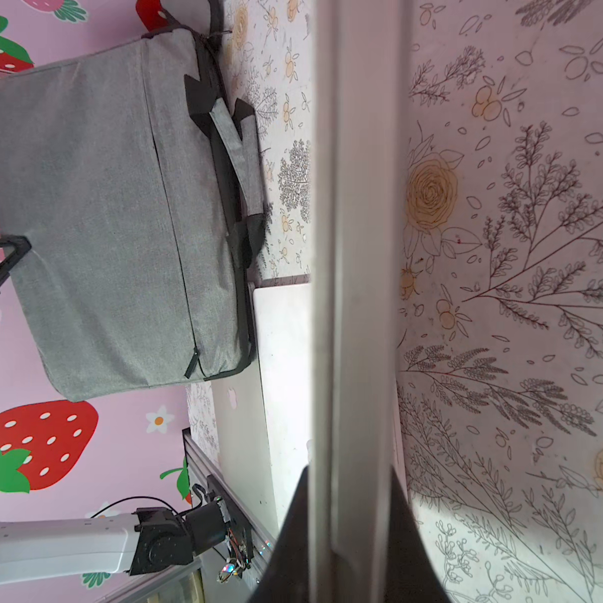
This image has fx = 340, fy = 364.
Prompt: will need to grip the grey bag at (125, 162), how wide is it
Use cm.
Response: 30.5

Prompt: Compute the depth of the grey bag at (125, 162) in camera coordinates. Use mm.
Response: 360

